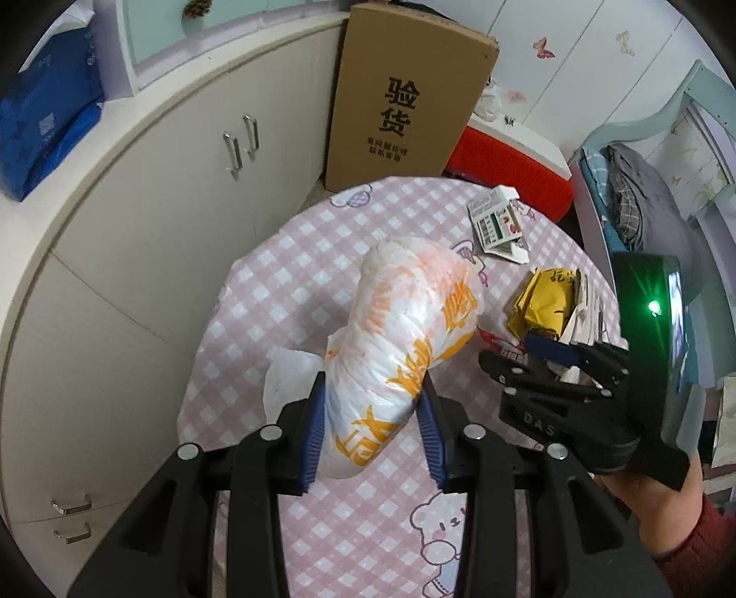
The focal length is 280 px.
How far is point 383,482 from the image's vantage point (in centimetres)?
18.1

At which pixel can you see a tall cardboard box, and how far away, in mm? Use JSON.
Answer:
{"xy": [410, 96], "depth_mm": 685}

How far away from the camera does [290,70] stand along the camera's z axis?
0.453 meters

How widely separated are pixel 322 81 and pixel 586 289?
2.784 ft

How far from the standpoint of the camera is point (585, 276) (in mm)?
224

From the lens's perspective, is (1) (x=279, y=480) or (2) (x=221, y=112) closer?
(1) (x=279, y=480)

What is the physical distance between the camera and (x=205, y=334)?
0.197 meters

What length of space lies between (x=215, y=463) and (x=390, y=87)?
944 millimetres

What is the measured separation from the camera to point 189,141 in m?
0.311

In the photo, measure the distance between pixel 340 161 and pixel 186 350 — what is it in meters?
0.861

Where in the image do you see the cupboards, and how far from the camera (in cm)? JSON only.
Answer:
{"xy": [193, 151], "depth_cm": 33.2}

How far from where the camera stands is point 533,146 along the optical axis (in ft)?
3.439

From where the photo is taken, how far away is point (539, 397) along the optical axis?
0.127 metres

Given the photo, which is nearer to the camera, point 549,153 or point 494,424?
point 494,424

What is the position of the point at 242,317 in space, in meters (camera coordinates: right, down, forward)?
(-0.102, 0.007, 0.208)

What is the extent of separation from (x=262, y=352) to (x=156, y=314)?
35.1 centimetres

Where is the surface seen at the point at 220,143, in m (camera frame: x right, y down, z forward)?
(-0.267, -0.292, 0.388)

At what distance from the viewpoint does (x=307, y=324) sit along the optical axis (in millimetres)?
217

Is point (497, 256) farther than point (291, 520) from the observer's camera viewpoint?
Yes
